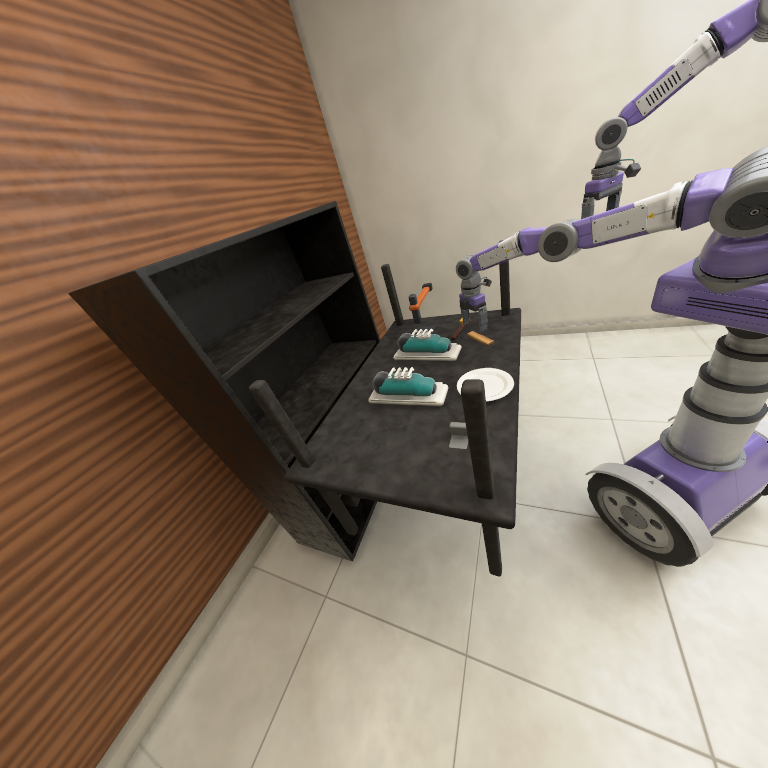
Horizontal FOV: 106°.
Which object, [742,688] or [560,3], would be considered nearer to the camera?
[742,688]

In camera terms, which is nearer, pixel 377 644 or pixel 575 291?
pixel 377 644

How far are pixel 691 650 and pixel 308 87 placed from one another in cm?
324.2

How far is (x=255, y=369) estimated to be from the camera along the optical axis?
1216 millimetres

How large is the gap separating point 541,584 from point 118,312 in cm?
160.1

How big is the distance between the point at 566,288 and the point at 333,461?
219.9cm

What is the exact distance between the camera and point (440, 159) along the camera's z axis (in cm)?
191.5

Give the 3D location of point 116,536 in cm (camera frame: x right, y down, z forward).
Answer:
(-93.4, 53.3, 99.4)

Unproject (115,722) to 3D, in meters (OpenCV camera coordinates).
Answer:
(-0.937, 1.181, 0.994)

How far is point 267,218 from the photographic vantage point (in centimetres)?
157.1

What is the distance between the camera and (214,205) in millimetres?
1303

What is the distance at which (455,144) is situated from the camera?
6.038 feet

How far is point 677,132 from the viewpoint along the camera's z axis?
1.497 meters

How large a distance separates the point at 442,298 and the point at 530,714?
2404mm

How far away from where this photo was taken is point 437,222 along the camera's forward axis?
2.154 metres

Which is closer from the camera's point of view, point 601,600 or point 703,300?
point 703,300

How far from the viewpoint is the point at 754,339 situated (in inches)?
27.24

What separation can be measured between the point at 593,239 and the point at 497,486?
63.1 cm

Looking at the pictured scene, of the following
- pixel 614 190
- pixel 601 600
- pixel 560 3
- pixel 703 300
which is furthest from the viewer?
pixel 560 3

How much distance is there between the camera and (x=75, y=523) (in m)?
0.904

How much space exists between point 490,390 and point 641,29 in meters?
1.977

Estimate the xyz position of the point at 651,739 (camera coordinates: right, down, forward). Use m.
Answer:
(0.707, 0.940, 0.753)

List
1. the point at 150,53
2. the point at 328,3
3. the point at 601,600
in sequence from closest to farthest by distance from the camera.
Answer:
the point at 601,600
the point at 150,53
the point at 328,3
